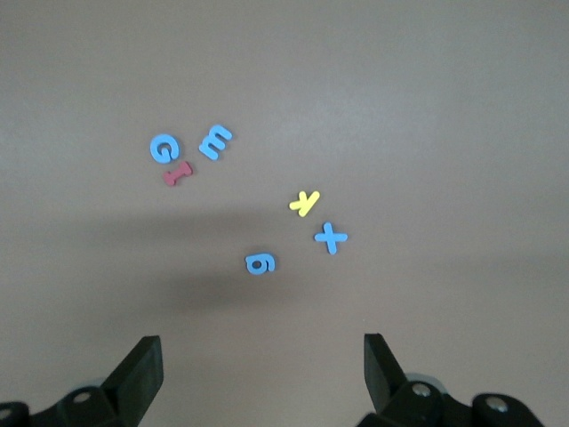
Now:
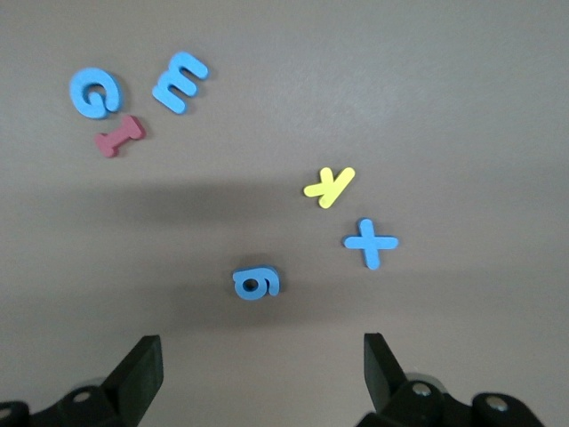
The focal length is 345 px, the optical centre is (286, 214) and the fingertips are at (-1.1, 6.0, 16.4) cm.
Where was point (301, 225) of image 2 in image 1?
[288, 227]
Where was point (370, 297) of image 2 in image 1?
[332, 272]
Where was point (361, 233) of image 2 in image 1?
[324, 231]
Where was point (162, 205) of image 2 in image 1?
[201, 216]
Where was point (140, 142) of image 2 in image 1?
[190, 177]
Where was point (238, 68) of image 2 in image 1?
[250, 133]
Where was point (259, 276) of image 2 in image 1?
[262, 259]
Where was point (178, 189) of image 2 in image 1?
[212, 206]
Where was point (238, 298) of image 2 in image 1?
[249, 273]
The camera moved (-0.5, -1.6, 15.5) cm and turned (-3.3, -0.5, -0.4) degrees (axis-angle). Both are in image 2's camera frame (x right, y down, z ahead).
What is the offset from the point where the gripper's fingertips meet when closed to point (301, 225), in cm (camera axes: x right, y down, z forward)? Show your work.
Same point in image 1: (288, 227)
Lens distortion: small
Without the rotation = (288, 227) rotated by (3.3, 0.5, 0.4) degrees = (291, 207)
Shift in y = 207 - 225 = -18 px
Pixels from centre = 207 - 214 = -7 px
Depth = (focal length · move down - pixels from centre · move ahead) / shift = (345 · (-1.6) - (-7) · 15.5) / (-18) = (-552 - (-108.5)) / (-18) = -443.5 / (-18) = 24.6 cm
Right of the camera = (x - centre x) · depth / focal length = (301 - 286) · 24.6 / 345 = 1.1 cm
Down from the camera = (y - centre y) · depth / focal length = (225 - 214) · 24.6 / 345 = 0.8 cm
Offset = (right, down, depth) - fingertips = (1.1, 0.8, 24.6) - (-1.1, 6.0, 16.4) = (2.2, -5.2, 8.2) cm
If I closed now, would that point be between the fingertips? no
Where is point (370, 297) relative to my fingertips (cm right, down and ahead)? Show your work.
Same point in image 1: (332, 272)
Lens distortion: small
Without the rotation = (332, 272) rotated by (3.3, 0.5, 0.4) degrees = (334, 252)
Shift in y = 252 - 297 = -45 px
Pixels from centre = 252 - 214 = 38 px
Depth = (focal length · move down - pixels from centre · move ahead) / shift = (345 · (-1.6) - 38 · 15.5) / (-45) = (-552 - 589) / (-45) = -1141 / (-45) = 25.4 cm
Right of the camera = (x - centre x) · depth / focal length = (370 - 286) · 25.4 / 345 = 6.2 cm
Down from the camera = (y - centre y) · depth / focal length = (297 - 214) · 25.4 / 345 = 6.1 cm
Offset = (right, down, depth) - fingertips = (6.2, 6.1, 25.4) - (-1.1, 6.0, 16.4) = (7.3, 0.1, 9.0) cm
If I closed now, would that point be between the fingertips? no
